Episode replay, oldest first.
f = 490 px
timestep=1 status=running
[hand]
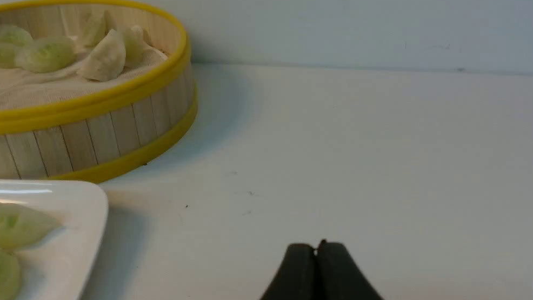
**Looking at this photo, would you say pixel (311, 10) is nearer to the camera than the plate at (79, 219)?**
no

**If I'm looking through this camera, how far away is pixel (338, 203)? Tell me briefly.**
The distance between the lens and pixel (338, 203) is 378 millimeters.

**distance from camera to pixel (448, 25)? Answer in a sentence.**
In this image, the depth of pixel (448, 25) is roughly 540 millimeters.

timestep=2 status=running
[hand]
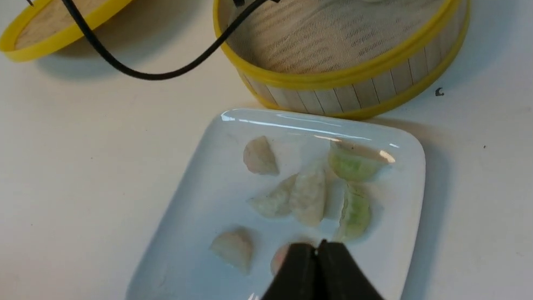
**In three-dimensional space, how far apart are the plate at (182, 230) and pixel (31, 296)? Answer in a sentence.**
The segment joining the plate at (182, 230) and pixel (31, 296) has a length of 176 millimeters.

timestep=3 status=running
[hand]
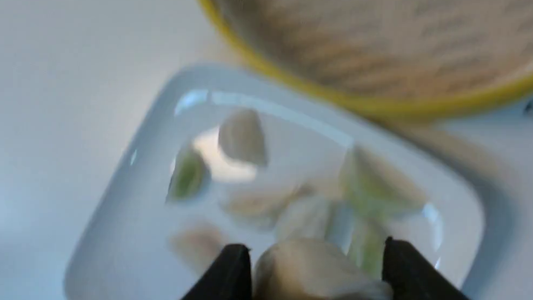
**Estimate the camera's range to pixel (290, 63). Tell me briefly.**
Looking through the camera, pixel (290, 63) is about 292 millimeters away.

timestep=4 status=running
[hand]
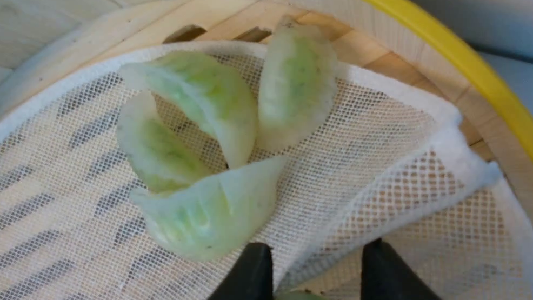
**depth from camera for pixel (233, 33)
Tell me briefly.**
From the lens, pixel (233, 33) is about 180 millimeters away.

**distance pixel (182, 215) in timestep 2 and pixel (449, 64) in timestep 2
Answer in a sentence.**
The distance from pixel (182, 215) in timestep 2 to pixel (449, 64) in timestep 2 is 309 millimeters.

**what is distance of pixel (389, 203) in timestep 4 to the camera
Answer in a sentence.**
Pixel (389, 203) in timestep 4 appears at a camera distance of 157 millimeters.

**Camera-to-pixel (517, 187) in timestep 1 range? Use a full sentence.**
The distance between the camera and pixel (517, 187) in timestep 1 comes out to 390 millimeters.

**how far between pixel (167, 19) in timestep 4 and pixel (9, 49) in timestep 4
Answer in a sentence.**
Between pixel (167, 19) in timestep 4 and pixel (9, 49) in timestep 4, the distance is 59 millimeters.

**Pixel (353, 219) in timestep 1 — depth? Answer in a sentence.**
The distance between the lens and pixel (353, 219) in timestep 1 is 362 millimeters.

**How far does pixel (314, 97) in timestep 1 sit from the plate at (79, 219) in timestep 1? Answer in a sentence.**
The distance separating the plate at (79, 219) in timestep 1 and pixel (314, 97) in timestep 1 is roughly 273 millimeters.

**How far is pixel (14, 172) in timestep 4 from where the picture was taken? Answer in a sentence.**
Along the camera's viewing axis, pixel (14, 172) in timestep 4 is 202 millimeters out.

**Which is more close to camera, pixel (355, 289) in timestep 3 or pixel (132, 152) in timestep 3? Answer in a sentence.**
Of pixel (355, 289) in timestep 3 and pixel (132, 152) in timestep 3, the one in front from the camera's view is pixel (355, 289) in timestep 3.

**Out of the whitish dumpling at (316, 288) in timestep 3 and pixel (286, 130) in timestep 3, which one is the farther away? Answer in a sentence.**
Given the whitish dumpling at (316, 288) in timestep 3 and pixel (286, 130) in timestep 3, the farther one from the lens is pixel (286, 130) in timestep 3.

